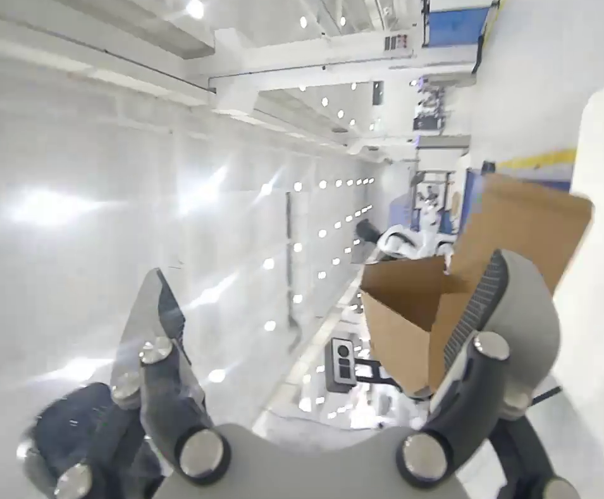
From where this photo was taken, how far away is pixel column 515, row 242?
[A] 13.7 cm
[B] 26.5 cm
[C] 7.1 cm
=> [A]
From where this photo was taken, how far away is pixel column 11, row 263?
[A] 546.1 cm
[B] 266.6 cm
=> [B]
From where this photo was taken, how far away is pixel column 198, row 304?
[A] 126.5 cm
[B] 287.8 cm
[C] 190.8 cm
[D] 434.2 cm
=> [D]
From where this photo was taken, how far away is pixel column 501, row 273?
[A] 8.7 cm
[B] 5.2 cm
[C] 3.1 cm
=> [A]
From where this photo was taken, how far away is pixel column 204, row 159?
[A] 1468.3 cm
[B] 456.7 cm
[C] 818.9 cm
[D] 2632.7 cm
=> [B]
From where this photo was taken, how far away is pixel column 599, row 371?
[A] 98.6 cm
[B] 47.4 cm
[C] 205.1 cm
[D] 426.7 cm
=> [B]
